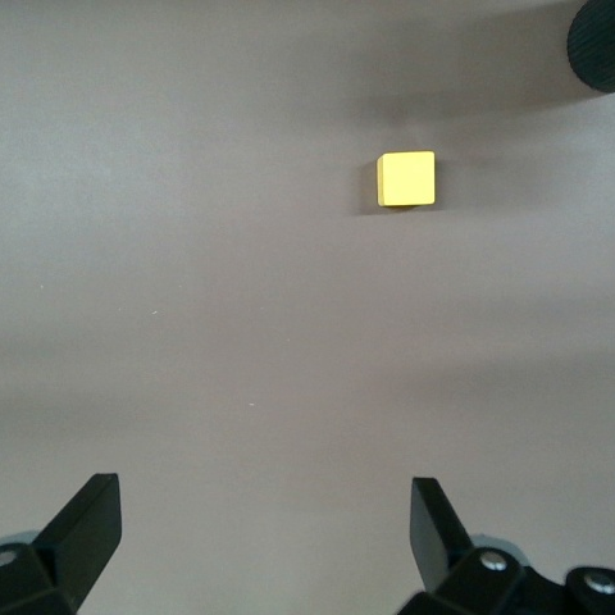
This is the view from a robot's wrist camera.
<question>How much should the claw move across and up or down to aim at the yellow block in cm? A rough figure will do. Reply in plain English.</question>
<answer>I'd say 11 cm to the right and 15 cm up.</answer>
<question>What's the distance from my viewpoint to the yellow block in cm? A rough figure will do. Reply in plain English.</question>
<answer>Roughly 47 cm from the viewpoint.</answer>
